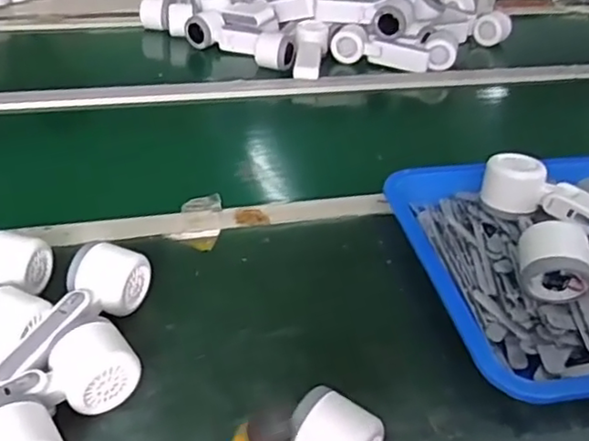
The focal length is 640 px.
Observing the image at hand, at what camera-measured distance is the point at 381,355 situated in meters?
0.55

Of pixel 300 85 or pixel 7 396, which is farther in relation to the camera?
pixel 300 85

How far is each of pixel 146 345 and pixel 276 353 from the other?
11.4cm

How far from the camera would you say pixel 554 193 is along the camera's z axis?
62.9 cm

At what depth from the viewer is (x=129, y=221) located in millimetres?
691

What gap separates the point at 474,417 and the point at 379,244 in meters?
0.23

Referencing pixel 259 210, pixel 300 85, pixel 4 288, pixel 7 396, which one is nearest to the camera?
pixel 7 396

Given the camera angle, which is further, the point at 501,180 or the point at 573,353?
the point at 501,180

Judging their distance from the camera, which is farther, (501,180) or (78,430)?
(501,180)

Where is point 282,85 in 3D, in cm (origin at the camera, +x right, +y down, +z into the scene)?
(-2.0, -22.2, 103.8)

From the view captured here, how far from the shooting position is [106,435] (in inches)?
18.86

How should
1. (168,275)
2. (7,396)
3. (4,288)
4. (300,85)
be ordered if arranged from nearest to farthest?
(7,396) < (4,288) < (168,275) < (300,85)

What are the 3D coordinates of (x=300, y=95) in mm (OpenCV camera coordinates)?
(10, -208, 1050)

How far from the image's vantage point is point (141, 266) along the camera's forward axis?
22.82 inches

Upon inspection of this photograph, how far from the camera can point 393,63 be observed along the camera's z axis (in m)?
1.12

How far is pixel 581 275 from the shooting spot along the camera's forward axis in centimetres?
54.5

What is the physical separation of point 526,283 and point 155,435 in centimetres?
34.0

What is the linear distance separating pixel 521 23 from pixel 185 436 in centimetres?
142.8

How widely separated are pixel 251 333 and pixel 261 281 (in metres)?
0.07

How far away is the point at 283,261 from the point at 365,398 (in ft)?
0.61

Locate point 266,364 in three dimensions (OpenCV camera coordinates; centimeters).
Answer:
(-2.4, 12.2, 54.4)

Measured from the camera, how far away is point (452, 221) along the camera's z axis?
65.7 centimetres

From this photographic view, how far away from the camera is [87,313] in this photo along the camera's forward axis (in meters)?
0.53
